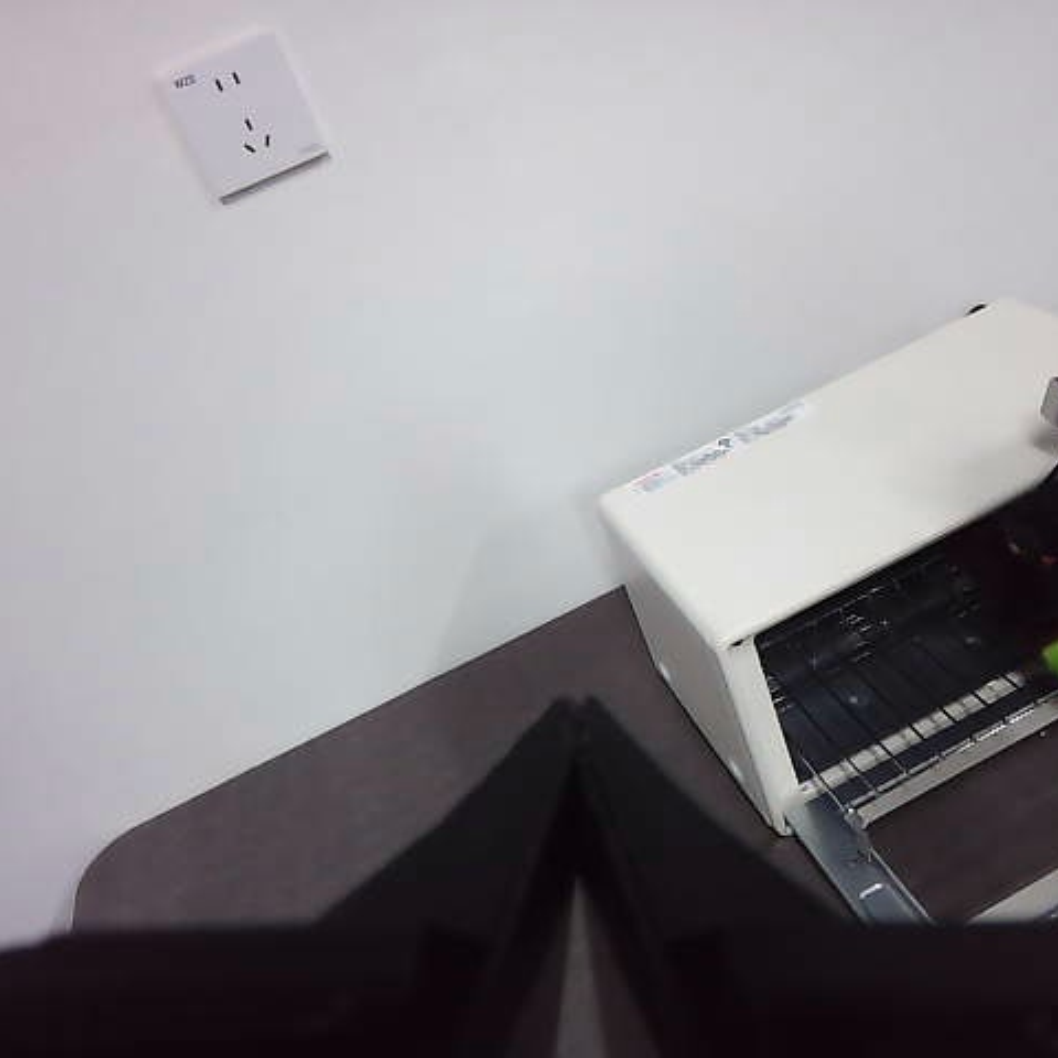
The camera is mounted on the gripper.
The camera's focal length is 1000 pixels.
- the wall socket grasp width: 87 millimetres
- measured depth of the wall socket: 698 millimetres
